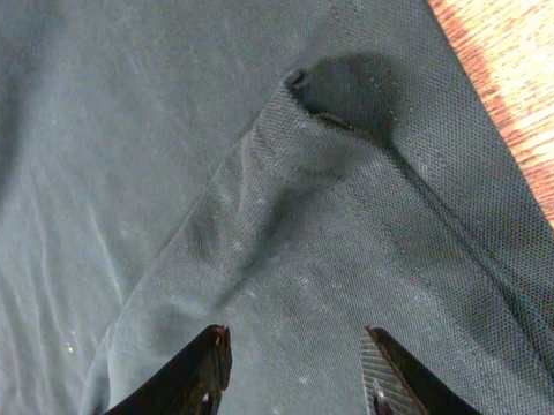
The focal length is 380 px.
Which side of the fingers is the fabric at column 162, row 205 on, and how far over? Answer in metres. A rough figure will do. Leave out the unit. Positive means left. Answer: 0.06
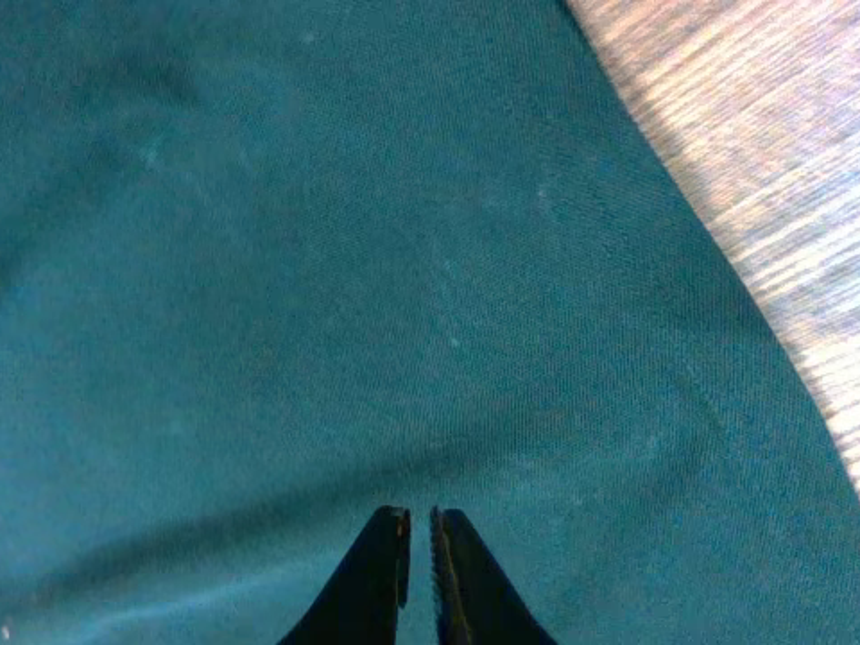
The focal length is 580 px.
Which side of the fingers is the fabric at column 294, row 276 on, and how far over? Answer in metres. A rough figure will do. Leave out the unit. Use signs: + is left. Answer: 0.03
